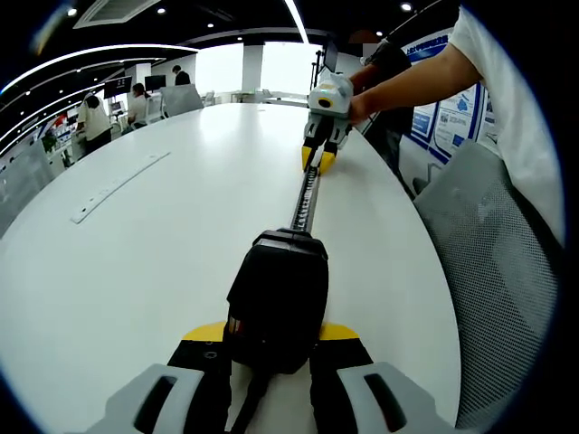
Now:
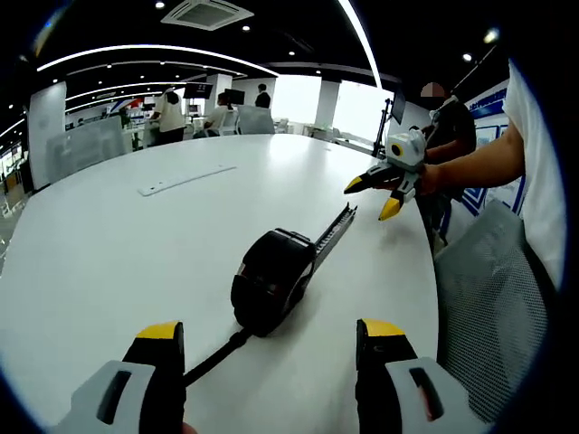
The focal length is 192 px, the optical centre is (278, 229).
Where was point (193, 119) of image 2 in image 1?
[118, 117]
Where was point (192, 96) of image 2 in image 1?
[112, 94]
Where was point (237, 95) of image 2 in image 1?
[157, 80]
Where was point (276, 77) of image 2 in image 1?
[196, 53]
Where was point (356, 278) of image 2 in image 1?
[353, 250]
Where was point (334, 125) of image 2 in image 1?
[262, 86]
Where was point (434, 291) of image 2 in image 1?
[429, 240]
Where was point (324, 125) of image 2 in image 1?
[252, 88]
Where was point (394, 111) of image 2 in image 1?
[327, 62]
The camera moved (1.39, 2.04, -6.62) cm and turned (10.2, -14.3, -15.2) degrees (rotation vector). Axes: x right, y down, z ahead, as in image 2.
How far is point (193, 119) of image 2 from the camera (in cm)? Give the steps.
Match in image 1: (118, 117)
Lens distortion: too large to triangulate
Estimated depth ≈ 376.3 cm
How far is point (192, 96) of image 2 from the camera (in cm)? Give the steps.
Match in image 1: (112, 94)
Lens distortion: too large to triangulate
Estimated depth ≈ 332.8 cm
